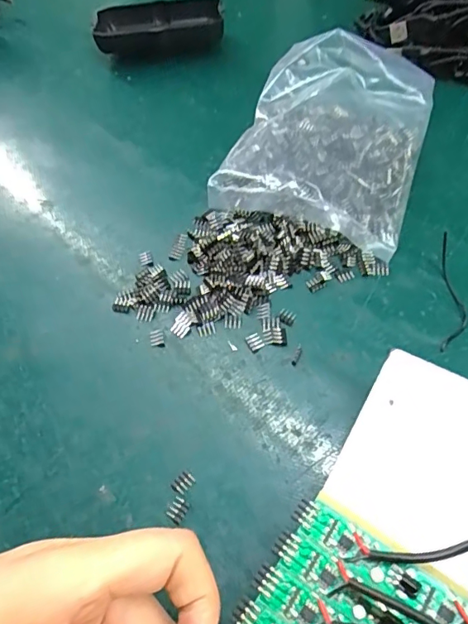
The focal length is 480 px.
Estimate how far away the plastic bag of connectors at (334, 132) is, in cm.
32.9
